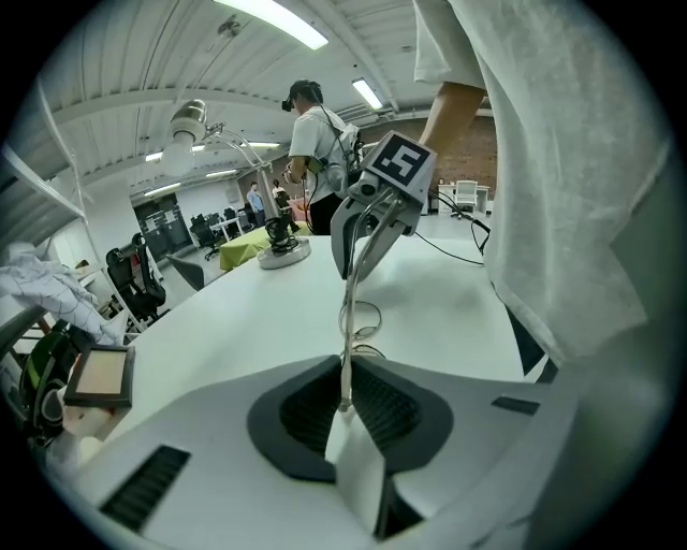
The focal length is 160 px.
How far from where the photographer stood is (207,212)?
14.398ft

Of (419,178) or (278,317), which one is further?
(278,317)

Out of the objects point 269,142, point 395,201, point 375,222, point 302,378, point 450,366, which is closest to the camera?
point 302,378

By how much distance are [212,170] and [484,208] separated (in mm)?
8171

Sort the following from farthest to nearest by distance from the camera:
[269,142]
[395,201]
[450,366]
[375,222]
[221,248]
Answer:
1. [269,142]
2. [221,248]
3. [375,222]
4. [395,201]
5. [450,366]

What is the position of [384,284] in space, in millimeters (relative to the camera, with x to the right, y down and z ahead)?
(71, 21, 260)

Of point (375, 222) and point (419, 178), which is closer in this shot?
point (419, 178)

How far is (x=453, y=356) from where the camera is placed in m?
0.136

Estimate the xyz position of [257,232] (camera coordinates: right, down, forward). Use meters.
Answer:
(-0.810, -0.375, 1.427)

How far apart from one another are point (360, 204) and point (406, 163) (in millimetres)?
78

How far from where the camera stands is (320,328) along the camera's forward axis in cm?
20.2

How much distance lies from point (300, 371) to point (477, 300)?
0.794 feet

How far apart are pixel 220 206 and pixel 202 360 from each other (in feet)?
21.551

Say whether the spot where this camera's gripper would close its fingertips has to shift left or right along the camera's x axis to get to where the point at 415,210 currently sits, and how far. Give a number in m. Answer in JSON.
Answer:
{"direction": "right", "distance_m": 0.088}

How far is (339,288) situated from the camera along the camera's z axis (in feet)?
0.892

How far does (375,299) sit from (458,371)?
14.1 cm

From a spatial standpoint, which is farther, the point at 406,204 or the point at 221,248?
the point at 221,248

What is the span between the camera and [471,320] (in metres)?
0.165

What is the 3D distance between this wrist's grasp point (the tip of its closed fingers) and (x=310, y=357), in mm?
83

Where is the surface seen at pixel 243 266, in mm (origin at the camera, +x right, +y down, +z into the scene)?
(-288, -14, 431)

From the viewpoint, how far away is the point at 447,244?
34.6 cm

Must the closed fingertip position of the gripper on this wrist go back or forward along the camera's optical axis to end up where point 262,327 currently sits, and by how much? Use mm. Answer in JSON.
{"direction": "forward", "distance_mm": 106}

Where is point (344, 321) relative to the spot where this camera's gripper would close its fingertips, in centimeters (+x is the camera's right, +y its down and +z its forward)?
(-0.5, 1.2, 9.6)

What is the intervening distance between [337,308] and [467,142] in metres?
5.055

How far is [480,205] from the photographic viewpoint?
319.3 centimetres

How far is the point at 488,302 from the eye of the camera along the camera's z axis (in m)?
0.180

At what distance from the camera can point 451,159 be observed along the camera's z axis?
10.071 ft
